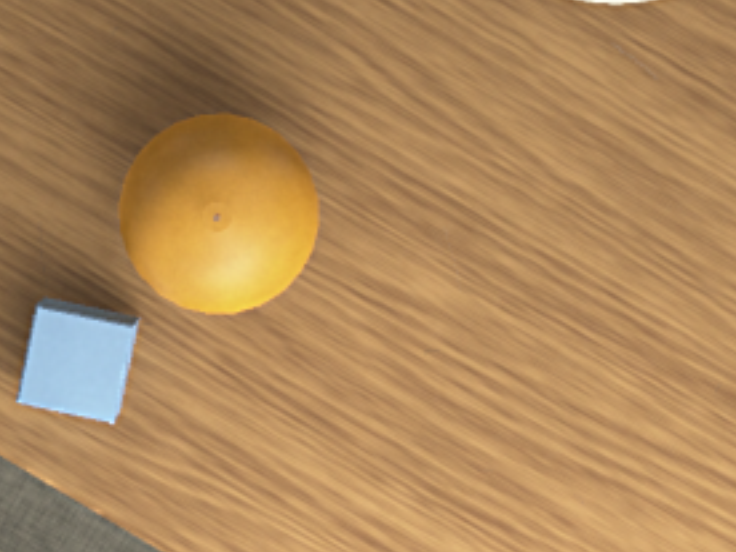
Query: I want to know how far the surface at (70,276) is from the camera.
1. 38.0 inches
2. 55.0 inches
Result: 1
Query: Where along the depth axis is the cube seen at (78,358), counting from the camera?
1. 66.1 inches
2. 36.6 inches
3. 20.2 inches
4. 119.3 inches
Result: 2
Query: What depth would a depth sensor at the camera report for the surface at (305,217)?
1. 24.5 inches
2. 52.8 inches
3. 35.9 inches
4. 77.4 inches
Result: 3
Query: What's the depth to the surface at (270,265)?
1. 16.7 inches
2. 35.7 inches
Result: 2
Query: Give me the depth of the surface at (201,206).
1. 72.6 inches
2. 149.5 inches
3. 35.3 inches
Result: 3
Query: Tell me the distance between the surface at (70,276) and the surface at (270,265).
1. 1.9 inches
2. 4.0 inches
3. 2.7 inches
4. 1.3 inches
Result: 2
